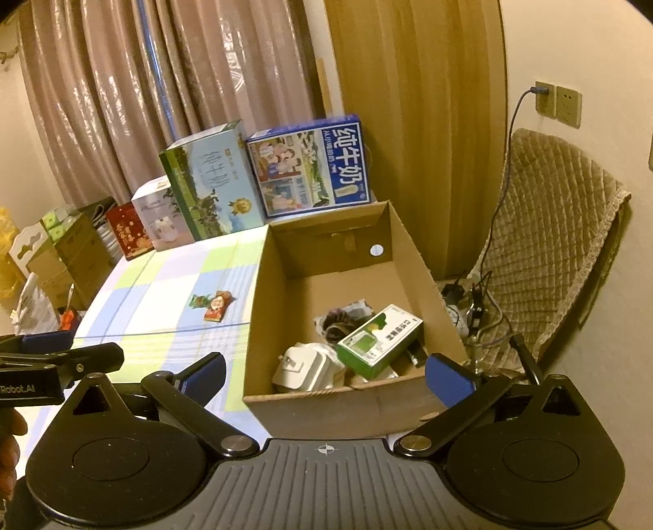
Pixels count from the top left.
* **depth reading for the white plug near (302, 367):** 13.5 inches
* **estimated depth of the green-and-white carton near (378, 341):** 14.5 inches
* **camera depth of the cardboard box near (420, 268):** 14.5 inches
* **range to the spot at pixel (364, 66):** 24.3 inches
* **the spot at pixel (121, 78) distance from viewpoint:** 42.8 inches
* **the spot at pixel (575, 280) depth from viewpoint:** 19.3 inches
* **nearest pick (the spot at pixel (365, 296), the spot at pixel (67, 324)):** the spot at pixel (365, 296)
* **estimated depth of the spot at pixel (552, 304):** 22.7 inches
